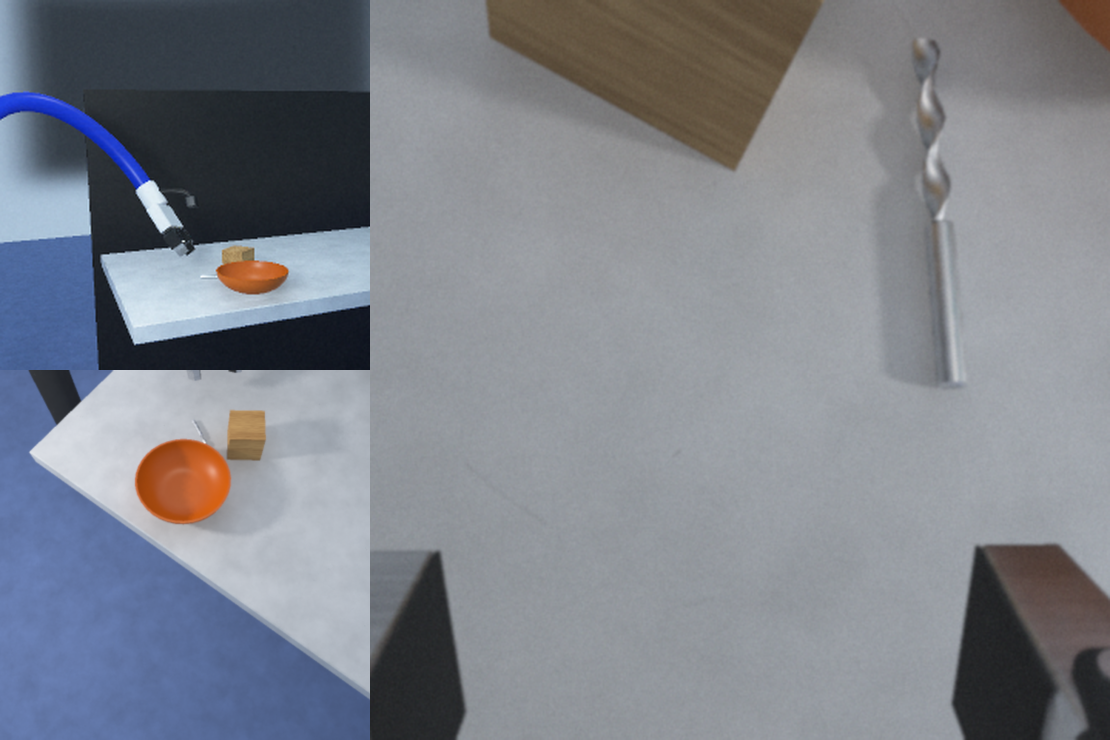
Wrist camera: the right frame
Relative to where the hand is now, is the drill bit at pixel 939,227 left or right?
right
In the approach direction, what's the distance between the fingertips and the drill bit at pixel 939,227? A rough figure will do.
about 0.07 m
